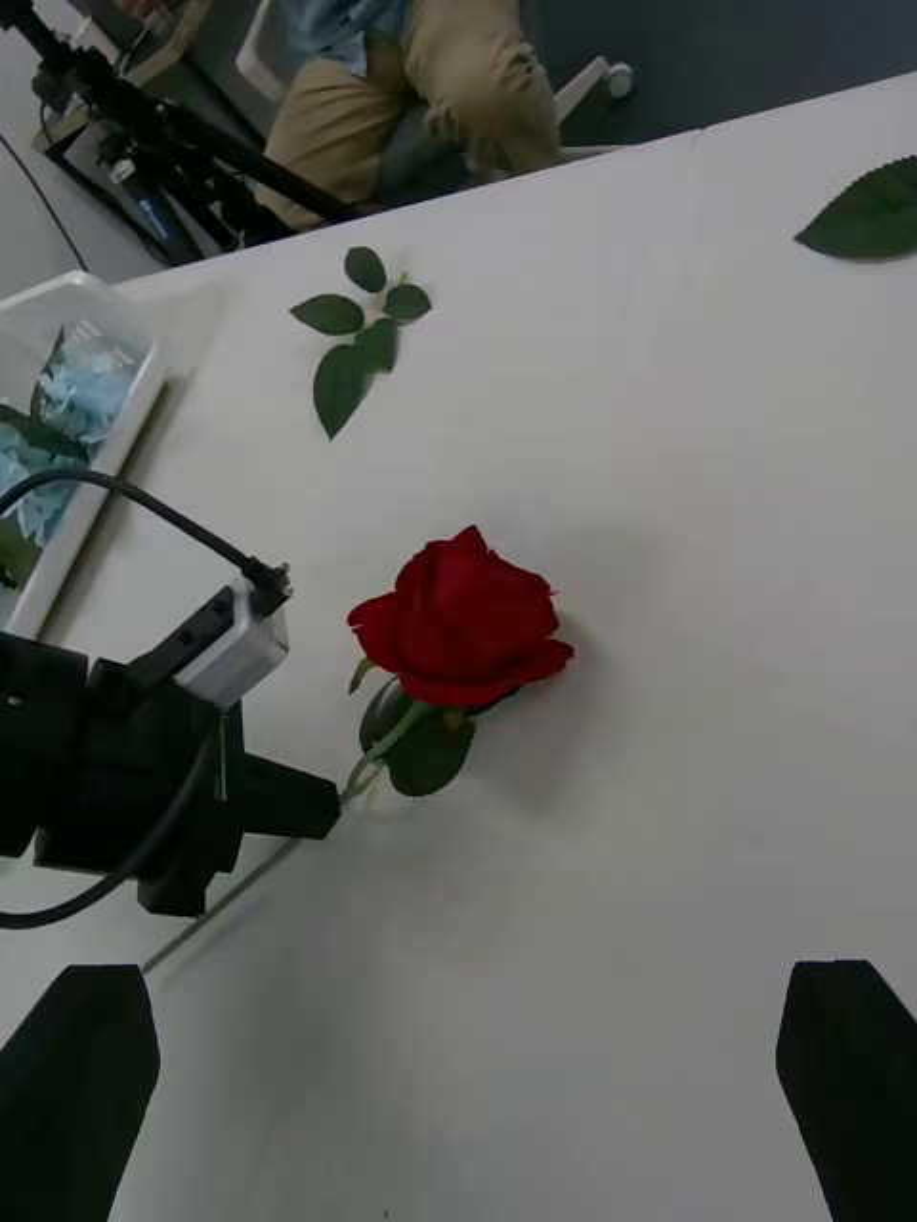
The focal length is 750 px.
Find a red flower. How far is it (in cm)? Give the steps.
Position in the image: (459, 621)
Edge pixels: (404, 686), (533, 573)
Size in the image = √((533 − 404)² + (686 − 573)²) = 171 px
Real size ≈ 7.5 cm
Distance from the camera = focal length × real size / size in the image = 750 × 7.5 / 171 = 32.9 cm
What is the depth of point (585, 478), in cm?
39.1
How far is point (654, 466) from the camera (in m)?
0.37
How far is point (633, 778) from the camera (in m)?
0.31
